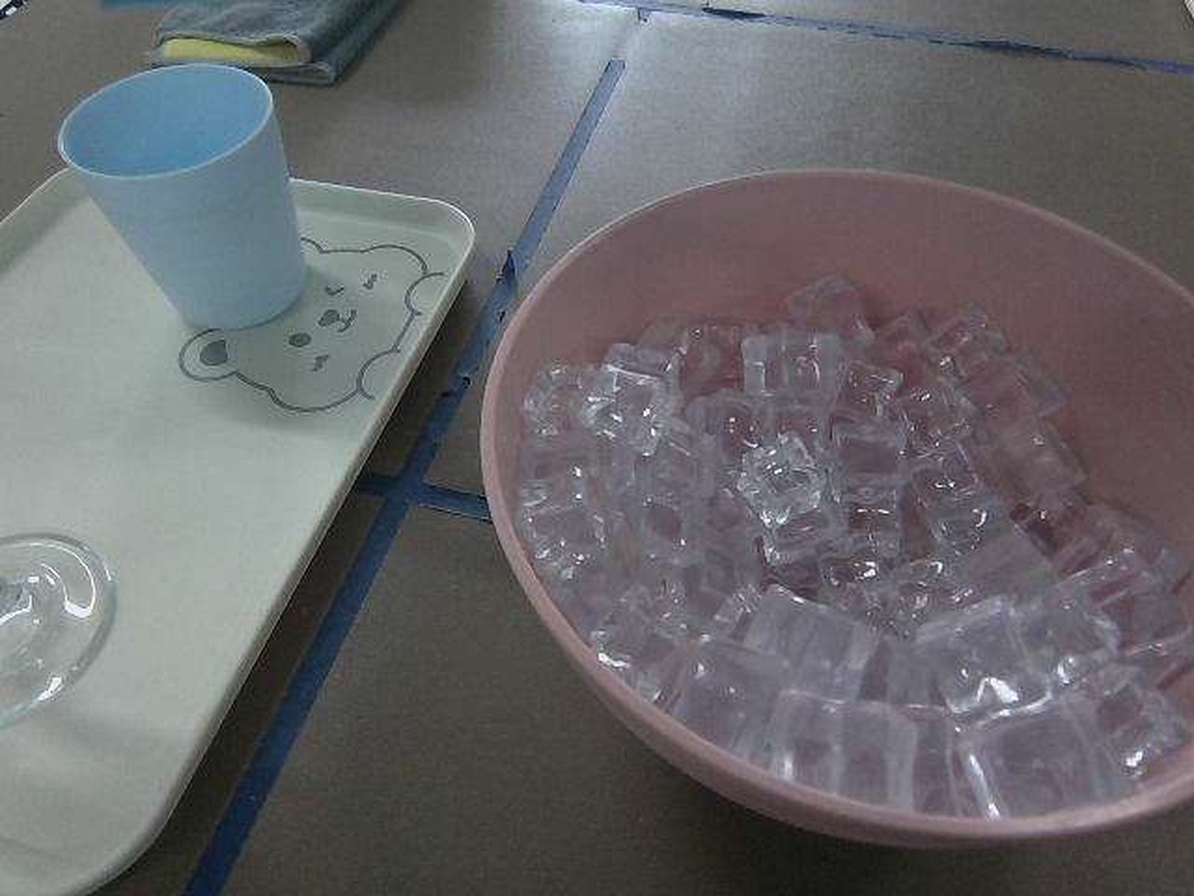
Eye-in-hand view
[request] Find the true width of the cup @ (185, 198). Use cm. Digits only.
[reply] 7.2
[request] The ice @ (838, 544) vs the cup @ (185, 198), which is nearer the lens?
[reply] ice
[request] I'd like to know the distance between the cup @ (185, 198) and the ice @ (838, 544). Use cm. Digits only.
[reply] 25.6
